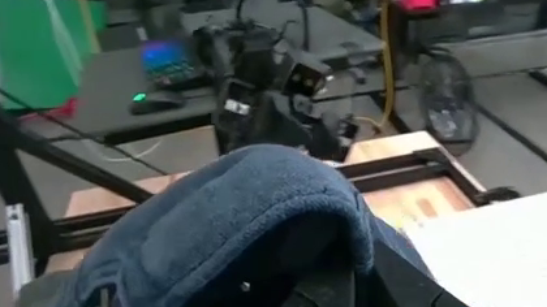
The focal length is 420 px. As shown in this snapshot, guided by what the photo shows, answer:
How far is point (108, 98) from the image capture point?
112.8cm

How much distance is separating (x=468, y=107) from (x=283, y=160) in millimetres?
2457

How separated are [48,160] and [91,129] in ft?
1.149

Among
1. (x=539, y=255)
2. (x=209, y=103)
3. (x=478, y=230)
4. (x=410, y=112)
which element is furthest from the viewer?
(x=410, y=112)

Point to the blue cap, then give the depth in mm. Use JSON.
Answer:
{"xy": [222, 228], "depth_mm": 94}

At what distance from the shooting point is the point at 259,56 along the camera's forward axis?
538 mm

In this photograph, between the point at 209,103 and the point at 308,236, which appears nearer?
the point at 308,236

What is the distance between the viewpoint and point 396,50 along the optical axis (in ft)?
8.749

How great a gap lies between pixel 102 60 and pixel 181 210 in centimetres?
143.9

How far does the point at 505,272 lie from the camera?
0.410 m

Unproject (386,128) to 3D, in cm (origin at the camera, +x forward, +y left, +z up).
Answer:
(267.4, -73.1, 16.3)

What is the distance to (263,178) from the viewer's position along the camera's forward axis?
0.099 meters

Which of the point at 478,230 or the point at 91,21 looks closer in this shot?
the point at 478,230

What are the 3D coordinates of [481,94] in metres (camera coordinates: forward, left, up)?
(3.026, -1.555, 0.445)

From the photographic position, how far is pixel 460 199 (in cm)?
72.9

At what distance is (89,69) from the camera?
52.75 inches

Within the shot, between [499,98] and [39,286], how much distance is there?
10.241ft

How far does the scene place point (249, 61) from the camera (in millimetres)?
540
